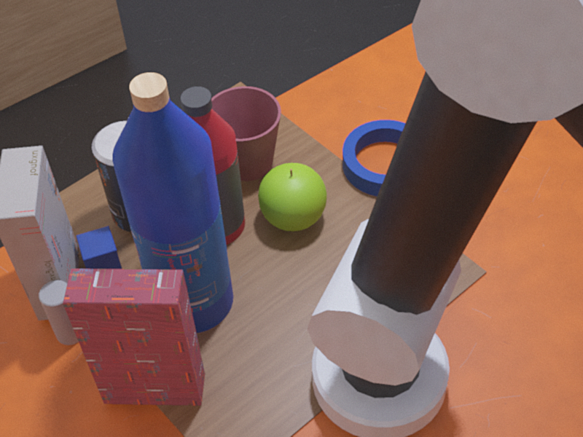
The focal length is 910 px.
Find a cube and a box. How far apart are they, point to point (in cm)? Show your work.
Cube: pixel (99, 249), depth ≈ 98.2 cm
Box: pixel (137, 335), depth ≈ 80.1 cm
Gap across the image ≈ 10.0 cm
Depth gap = 98.2 - 80.1 = 18.1 cm
Distance = sqrt(gap across the image^2 + depth gap^2) = sqrt(10.0^2 + 18.1^2) = 20.7 cm
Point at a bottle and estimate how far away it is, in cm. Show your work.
Position in the image: (174, 198)
Edge pixels: (127, 215), (217, 190)
Span in pixels = sqrt((217 - 127)^2 + (215 - 190)^2) = 93 px
Actual span ≈ 8.4 cm
Depth = focal length * actual span / span in pixels = 910 * 8.4 / 93 = 82.2 cm
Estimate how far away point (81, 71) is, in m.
2.48
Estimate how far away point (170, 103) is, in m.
0.76
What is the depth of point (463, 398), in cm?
89.9
